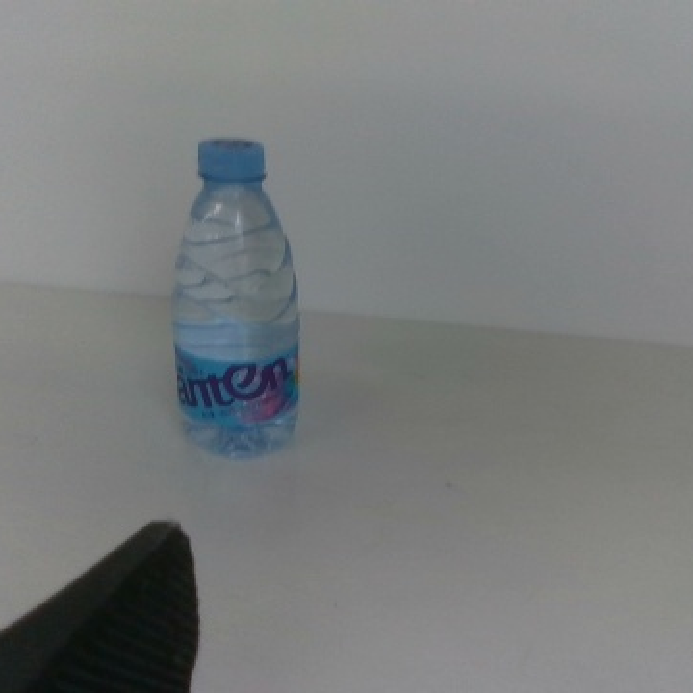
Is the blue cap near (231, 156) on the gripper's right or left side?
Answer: left
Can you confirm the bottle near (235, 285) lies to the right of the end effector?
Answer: no
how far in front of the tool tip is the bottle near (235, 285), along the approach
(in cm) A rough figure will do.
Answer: 32
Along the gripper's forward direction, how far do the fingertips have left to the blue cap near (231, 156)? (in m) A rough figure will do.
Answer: 0.33
